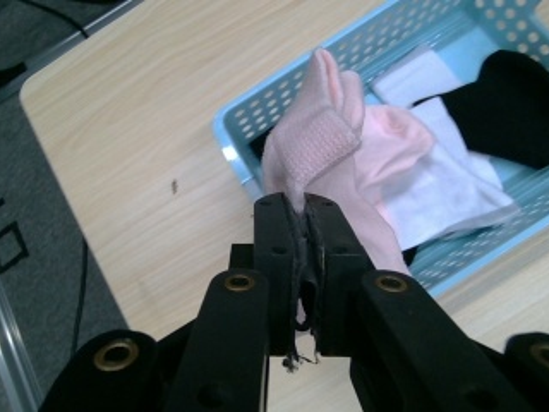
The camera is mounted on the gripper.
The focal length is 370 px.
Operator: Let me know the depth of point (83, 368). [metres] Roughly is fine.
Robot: 0.05 m.
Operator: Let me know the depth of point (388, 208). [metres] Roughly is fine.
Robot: 0.34 m.
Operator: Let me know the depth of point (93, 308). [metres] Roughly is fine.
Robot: 1.02 m.
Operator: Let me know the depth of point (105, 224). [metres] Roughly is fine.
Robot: 0.39 m.
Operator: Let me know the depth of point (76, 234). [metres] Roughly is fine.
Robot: 1.06 m.
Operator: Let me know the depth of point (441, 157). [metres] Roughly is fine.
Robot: 0.33 m.
